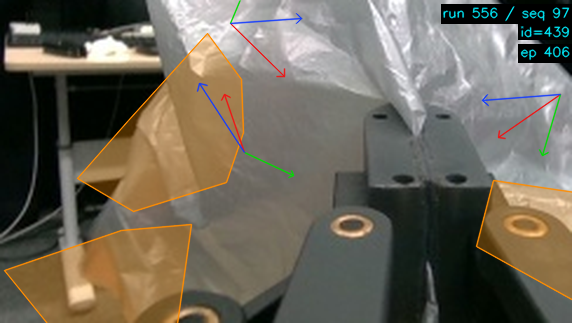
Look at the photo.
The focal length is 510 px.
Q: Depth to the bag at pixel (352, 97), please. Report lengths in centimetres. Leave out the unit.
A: 12.9
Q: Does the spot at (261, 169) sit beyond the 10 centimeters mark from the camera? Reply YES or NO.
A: YES.
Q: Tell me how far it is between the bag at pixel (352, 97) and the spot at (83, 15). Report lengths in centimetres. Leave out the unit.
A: 189.3
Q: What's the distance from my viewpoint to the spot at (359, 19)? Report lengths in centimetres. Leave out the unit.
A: 13.5
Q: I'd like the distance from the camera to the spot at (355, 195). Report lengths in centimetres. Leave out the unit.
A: 9.0
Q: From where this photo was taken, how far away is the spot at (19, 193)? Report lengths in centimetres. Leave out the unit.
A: 195.1
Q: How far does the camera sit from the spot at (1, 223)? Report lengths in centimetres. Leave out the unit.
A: 197.6
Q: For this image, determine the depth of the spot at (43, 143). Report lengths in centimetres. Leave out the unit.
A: 191.5
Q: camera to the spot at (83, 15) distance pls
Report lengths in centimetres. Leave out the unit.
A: 181.6
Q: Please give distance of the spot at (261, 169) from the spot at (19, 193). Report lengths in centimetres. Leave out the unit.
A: 202.9
